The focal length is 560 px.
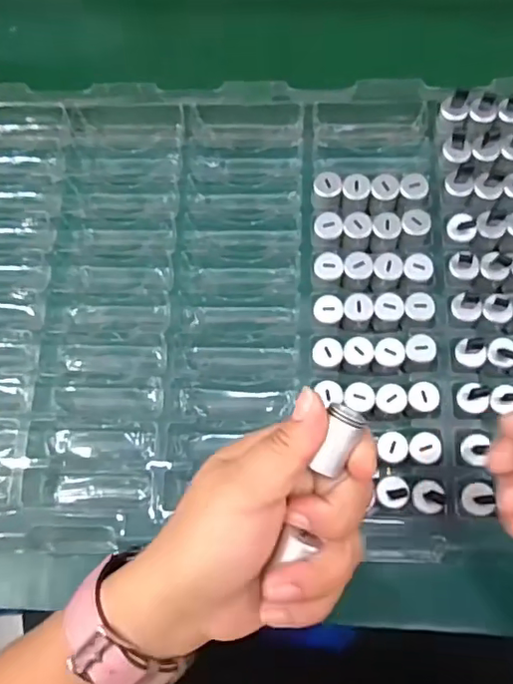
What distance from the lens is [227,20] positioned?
570 mm

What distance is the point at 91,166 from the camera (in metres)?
0.45

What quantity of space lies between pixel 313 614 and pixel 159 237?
28.9 centimetres

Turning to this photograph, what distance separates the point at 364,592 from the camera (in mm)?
378

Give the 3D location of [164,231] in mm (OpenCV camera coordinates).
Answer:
(-66, -79, 427)

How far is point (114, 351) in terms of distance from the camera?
1.323ft

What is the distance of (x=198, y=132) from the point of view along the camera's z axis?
0.44m

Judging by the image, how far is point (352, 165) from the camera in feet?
1.41

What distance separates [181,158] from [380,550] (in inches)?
12.33

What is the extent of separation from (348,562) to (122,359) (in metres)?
0.23

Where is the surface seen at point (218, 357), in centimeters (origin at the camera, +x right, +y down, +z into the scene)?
(-2.5, 1.3, 40.0)

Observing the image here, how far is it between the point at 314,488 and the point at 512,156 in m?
0.29

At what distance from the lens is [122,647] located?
23.5 cm

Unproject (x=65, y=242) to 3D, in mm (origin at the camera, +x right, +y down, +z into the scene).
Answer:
(-139, -71, 429)

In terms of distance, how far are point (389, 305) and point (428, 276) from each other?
1.36 inches

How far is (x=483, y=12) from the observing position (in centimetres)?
54.4

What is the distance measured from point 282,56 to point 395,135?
8.32 inches

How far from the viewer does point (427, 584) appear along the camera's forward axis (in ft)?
1.20
